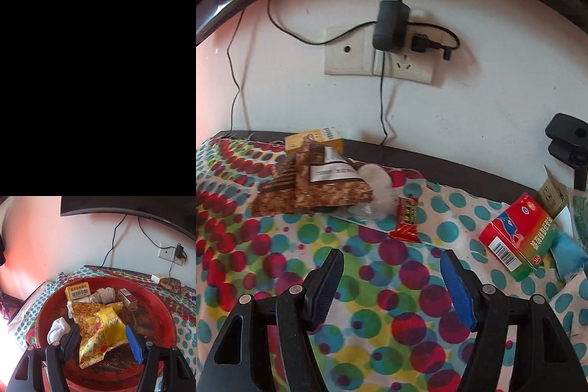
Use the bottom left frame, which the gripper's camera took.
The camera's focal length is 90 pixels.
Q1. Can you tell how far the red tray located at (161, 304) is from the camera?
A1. 21.3 cm.

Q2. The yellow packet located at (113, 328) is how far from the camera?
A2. 12.7 cm.

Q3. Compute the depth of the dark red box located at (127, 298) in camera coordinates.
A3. 23.8 cm.

